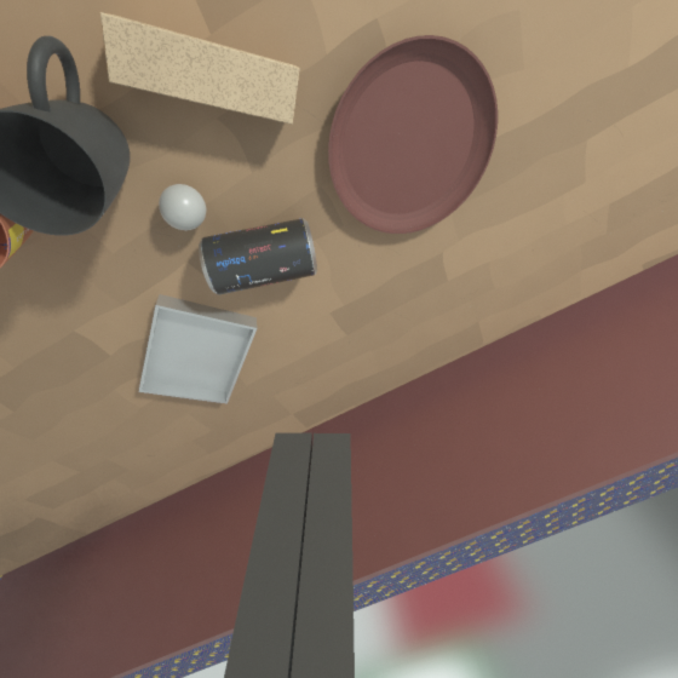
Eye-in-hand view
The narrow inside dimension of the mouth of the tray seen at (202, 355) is 11.9 centimeters.
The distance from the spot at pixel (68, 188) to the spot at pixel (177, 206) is 10.0 centimeters.
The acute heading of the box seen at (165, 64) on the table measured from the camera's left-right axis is 13 degrees.
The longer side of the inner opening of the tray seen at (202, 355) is 15.0 centimeters.
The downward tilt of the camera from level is 49 degrees.
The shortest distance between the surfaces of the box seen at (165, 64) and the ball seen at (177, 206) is 7.8 centimeters.
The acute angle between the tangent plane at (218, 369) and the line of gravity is 90 degrees.
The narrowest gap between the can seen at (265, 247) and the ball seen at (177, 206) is 1.2 centimeters.
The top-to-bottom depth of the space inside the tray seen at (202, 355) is 2.1 centimeters.
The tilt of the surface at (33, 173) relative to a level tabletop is 85 degrees.
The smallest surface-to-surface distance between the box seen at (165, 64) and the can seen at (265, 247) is 9.5 centimeters.
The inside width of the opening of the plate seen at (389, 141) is 18.5 centimeters.
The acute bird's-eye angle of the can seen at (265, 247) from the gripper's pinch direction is 6 degrees.
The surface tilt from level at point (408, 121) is 0 degrees.
